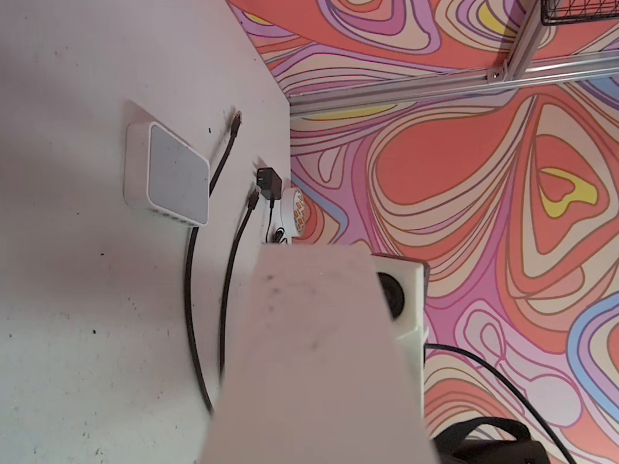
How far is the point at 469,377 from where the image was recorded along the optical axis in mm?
734

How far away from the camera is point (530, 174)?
30.20 inches

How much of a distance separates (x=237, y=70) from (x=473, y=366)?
2.097 ft

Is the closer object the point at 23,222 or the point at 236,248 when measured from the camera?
the point at 23,222

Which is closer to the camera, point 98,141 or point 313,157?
point 98,141

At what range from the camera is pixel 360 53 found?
74.7 centimetres

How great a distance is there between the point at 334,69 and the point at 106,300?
0.642 m

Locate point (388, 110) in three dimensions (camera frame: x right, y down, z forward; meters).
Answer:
(0.171, -0.242, 0.857)

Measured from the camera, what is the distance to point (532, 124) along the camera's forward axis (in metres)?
0.783

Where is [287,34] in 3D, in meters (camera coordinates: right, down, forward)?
(-0.037, -0.314, 0.689)

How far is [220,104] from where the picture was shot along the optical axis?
51.6 centimetres

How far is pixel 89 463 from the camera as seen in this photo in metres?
0.272

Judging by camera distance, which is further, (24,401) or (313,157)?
(313,157)

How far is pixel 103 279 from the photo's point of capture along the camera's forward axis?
0.978ft

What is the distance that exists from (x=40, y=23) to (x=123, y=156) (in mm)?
98

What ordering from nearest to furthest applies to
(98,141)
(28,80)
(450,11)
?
(28,80)
(98,141)
(450,11)

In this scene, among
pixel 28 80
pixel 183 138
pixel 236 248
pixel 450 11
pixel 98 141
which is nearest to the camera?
pixel 28 80

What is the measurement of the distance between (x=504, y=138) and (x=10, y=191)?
31.80 inches

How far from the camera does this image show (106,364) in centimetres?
29.3

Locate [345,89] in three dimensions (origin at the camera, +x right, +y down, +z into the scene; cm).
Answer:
(7.8, -28.5, 86.4)

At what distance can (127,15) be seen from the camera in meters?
0.349

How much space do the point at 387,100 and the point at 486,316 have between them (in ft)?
1.514

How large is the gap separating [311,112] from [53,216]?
0.701m
